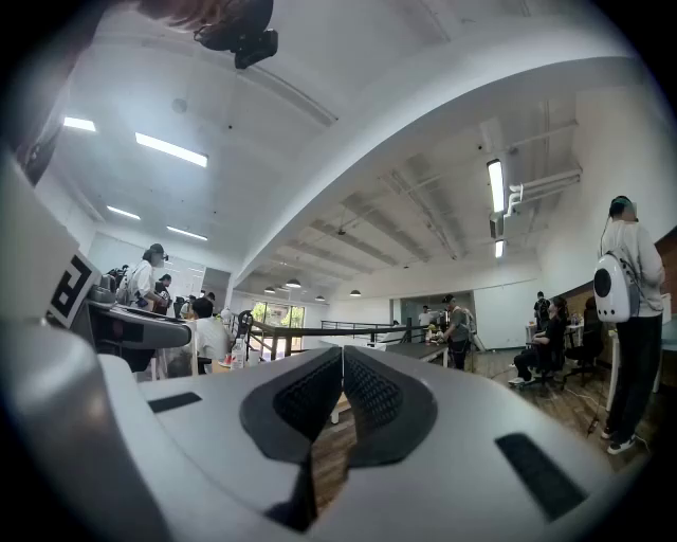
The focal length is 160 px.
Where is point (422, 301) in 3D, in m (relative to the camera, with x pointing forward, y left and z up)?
(6.702, -3.597, -1.480)

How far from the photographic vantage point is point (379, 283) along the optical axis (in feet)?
25.90

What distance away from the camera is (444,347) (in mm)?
2092

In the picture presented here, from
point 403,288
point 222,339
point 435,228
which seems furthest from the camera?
point 403,288

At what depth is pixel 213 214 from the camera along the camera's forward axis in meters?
3.93

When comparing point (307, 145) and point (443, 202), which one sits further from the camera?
point (443, 202)

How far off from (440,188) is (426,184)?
324mm

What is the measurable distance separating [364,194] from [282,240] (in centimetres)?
208.5

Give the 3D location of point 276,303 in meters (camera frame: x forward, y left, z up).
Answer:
(7.312, 3.212, -1.691)

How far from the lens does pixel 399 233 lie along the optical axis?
4694mm

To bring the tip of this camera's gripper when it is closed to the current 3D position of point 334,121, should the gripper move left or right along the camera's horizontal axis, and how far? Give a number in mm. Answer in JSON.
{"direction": "left", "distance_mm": 101}

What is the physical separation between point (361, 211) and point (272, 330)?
3.18 meters

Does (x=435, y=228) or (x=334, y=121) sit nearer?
(x=334, y=121)

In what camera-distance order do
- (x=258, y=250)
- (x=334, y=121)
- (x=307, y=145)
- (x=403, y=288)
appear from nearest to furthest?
(x=334, y=121)
(x=307, y=145)
(x=258, y=250)
(x=403, y=288)

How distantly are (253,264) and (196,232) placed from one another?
147.42 inches

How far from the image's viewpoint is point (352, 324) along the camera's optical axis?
8200mm

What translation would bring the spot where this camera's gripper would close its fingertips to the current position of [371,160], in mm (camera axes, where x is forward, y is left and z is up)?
(868, -207, 802)

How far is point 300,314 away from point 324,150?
7.64m

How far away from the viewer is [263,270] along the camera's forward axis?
284.77 inches

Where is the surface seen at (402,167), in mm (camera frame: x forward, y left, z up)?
(2332, -1000, 1691)

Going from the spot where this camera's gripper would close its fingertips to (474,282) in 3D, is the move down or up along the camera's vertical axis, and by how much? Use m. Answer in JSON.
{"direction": "down", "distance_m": 0.444}

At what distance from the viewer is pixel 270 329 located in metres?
1.51

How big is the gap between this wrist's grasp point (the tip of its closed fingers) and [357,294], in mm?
7446

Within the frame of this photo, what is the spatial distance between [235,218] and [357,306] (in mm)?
6875

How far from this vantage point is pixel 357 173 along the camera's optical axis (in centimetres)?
108.5

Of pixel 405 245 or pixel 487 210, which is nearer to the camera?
pixel 487 210

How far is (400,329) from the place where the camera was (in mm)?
2962
